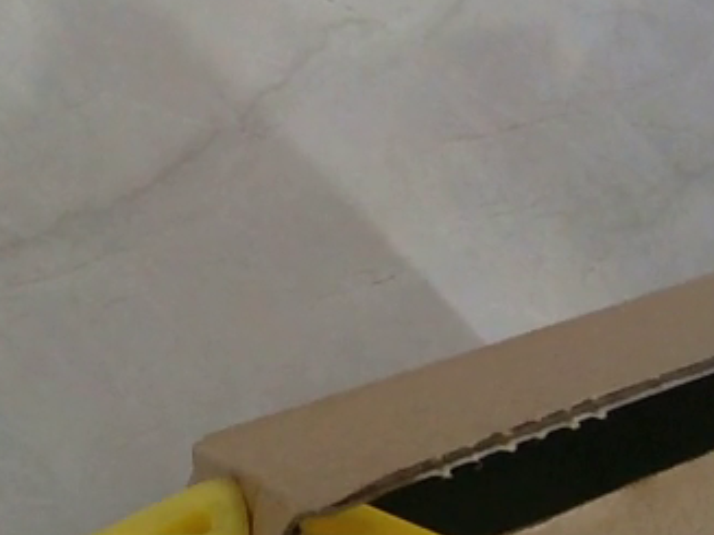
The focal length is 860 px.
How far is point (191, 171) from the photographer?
0.287 meters

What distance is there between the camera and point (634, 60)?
36.2 cm

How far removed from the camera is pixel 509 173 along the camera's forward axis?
0.326 meters

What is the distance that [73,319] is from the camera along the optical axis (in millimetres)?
260

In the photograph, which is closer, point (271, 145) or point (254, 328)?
point (254, 328)

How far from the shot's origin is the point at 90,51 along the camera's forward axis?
29.0 centimetres

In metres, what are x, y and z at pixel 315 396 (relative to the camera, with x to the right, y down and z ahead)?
(-0.014, 0.041, 0.276)

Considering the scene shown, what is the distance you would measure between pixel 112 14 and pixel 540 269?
0.179 m

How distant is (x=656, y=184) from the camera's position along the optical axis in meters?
0.345

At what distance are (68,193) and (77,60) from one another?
51 mm

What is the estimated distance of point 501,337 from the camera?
30.3 centimetres

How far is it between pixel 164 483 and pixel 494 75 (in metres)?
0.197

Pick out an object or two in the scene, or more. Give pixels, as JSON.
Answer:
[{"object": "box", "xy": [595, 370]}]

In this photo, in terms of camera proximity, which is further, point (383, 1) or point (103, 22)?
point (383, 1)

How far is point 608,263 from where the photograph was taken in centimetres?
32.6

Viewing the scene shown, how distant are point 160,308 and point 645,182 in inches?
7.61

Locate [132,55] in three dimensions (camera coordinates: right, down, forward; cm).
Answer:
(-8.0, -7.5, 29.4)

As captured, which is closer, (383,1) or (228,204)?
(228,204)
